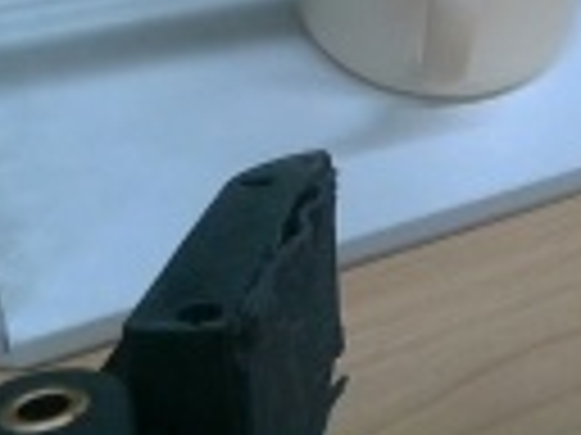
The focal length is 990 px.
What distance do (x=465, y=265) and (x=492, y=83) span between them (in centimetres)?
5.4

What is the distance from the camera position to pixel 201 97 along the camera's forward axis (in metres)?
0.284

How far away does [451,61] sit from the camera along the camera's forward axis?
23.0cm

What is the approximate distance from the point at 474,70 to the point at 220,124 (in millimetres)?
71

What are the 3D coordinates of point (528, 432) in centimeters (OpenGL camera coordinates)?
(5.7, -5.1, -23.1)

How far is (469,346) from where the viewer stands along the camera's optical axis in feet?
0.809

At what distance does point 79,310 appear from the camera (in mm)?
239

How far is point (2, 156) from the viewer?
0.270 m

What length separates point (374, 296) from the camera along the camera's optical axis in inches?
10.15

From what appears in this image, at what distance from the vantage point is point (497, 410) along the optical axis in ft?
0.771

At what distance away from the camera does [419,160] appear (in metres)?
0.268

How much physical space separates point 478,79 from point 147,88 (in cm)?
9.3

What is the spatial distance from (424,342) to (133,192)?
83mm

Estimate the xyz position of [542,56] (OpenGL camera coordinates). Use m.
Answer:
(0.073, 0.047, -0.276)

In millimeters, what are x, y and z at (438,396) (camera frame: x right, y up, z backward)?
(36, -43, -238)

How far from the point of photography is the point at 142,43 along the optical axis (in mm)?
299

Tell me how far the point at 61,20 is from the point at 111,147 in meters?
0.056
